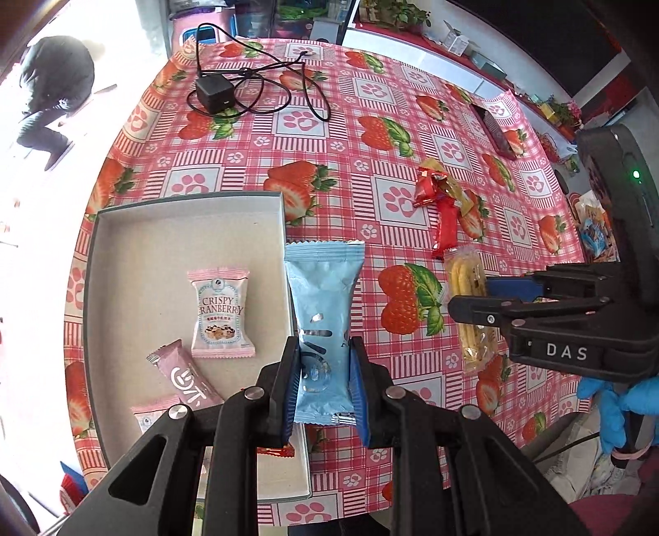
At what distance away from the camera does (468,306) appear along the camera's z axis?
0.144 meters

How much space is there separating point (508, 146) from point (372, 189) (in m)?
0.428

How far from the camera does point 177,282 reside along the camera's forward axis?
22.0cm

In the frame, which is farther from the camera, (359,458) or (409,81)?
(409,81)

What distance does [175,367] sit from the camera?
18.8 cm

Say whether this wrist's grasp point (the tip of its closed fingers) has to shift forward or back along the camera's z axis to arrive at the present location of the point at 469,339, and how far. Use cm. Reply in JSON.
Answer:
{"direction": "forward", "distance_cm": 2.4}

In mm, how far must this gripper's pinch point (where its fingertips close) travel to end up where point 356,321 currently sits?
125

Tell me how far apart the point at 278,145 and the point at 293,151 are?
2.1cm

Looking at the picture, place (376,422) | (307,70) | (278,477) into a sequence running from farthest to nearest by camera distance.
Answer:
(307,70), (278,477), (376,422)

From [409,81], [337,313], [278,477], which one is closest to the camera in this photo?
[337,313]

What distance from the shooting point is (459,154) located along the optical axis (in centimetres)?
35.3

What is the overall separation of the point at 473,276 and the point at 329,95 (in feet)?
1.166

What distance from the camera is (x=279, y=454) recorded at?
184 mm

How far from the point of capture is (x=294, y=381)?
96mm

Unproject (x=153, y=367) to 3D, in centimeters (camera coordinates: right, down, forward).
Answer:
(-16.6, 8.3, 19.5)

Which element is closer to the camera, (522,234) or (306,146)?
(306,146)

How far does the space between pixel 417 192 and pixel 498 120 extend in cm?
47.1

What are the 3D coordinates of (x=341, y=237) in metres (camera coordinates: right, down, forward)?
(0.019, -0.047, 0.269)

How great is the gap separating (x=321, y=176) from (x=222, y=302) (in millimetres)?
184

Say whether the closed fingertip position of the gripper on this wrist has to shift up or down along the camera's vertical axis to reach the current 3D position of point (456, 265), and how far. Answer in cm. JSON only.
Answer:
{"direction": "up", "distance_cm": 4.5}

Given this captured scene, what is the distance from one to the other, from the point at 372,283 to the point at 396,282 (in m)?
0.030

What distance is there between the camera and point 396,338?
25.6 centimetres

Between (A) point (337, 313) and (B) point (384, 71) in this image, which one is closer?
(A) point (337, 313)

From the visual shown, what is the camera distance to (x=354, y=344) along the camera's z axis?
11.2 cm

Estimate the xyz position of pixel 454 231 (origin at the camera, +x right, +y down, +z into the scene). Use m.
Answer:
(0.163, -0.063, 0.282)

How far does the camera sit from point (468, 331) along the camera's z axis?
15.5 cm

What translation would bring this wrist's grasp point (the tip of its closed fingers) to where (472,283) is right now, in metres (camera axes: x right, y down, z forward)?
(0.104, -0.033, 0.026)
